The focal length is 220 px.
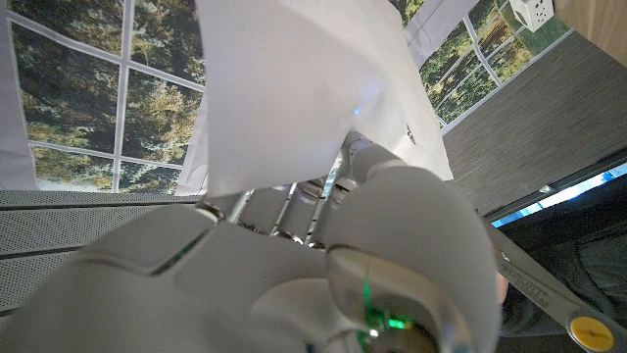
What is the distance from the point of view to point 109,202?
3.661 ft

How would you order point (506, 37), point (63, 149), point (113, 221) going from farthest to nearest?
point (113, 221) → point (506, 37) → point (63, 149)

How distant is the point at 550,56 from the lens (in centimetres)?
135.0

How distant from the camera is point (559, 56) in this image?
1.323 metres

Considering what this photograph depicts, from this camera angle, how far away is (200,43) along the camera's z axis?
364mm

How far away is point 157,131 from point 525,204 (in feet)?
6.767

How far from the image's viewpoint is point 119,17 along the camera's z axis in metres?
0.308

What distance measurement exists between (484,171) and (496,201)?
0.222 m

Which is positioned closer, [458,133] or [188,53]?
[188,53]

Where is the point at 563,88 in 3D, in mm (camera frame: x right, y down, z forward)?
(1503, -537, 1333)

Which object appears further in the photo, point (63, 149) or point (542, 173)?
point (542, 173)

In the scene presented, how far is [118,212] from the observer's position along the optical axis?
1.115 meters

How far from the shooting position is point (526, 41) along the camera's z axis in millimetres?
679

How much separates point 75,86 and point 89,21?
0.345 ft

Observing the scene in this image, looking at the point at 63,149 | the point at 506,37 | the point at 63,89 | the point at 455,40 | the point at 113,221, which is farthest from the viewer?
the point at 113,221

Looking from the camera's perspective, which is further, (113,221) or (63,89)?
(113,221)

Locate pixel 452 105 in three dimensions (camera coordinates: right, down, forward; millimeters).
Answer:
(494, -267, 803)

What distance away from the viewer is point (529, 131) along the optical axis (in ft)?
4.802

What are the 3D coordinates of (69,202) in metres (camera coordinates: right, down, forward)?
(-1.175, 0.081, 1.031)

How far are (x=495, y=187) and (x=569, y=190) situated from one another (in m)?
0.362

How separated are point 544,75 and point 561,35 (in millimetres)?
990

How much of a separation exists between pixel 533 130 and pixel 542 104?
155 millimetres

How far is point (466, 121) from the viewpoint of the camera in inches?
67.41
